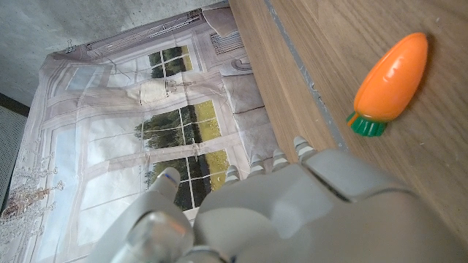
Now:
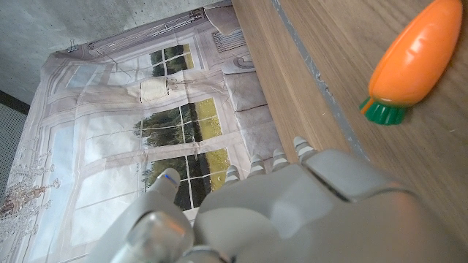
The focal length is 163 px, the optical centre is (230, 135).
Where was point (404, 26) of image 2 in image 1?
[383, 53]
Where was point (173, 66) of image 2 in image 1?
[172, 68]
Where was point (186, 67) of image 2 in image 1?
[184, 69]
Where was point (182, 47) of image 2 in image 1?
[180, 48]
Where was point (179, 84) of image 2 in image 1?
[178, 86]
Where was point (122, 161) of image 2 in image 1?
[125, 163]
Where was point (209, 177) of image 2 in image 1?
[209, 178]
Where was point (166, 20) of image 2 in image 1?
[164, 21]
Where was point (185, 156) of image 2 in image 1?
[186, 158]
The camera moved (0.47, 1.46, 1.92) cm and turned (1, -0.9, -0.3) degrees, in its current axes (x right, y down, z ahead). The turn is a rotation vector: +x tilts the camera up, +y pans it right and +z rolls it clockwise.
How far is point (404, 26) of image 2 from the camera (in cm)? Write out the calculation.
In image 1: (383, 53)
Lens distortion: small, but non-square pixels can throw off triangulation
Depth by eye ≈ 14.8 cm
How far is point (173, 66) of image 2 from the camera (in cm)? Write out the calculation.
In image 1: (172, 68)
Lens distortion: small, but non-square pixels can throw off triangulation
Depth by eye ≈ 71.5 cm
